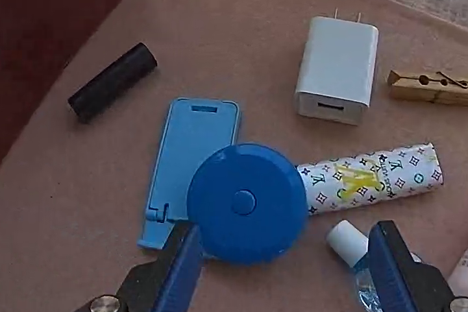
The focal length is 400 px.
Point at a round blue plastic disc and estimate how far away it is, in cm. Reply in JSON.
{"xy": [247, 198], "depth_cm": 15.8}
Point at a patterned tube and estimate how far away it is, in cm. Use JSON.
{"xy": [402, 172], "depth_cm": 17.4}
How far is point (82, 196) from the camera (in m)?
0.182
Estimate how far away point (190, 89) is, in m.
0.209
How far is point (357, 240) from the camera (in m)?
0.159
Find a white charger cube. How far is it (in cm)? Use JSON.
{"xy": [337, 70], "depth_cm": 18.6}
